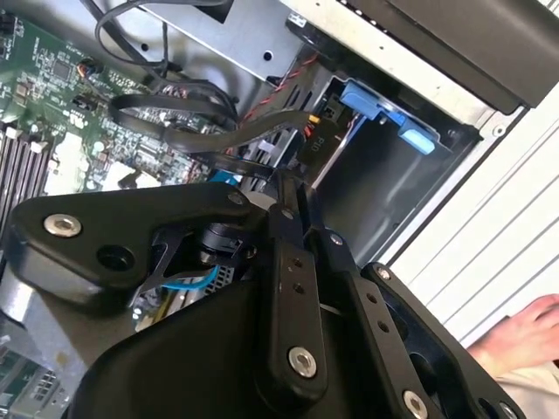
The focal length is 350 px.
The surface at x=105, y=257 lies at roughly 72 mm from the camera.
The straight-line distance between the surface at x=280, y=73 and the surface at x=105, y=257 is 161 mm.
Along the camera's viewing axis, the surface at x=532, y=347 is 530 mm out.
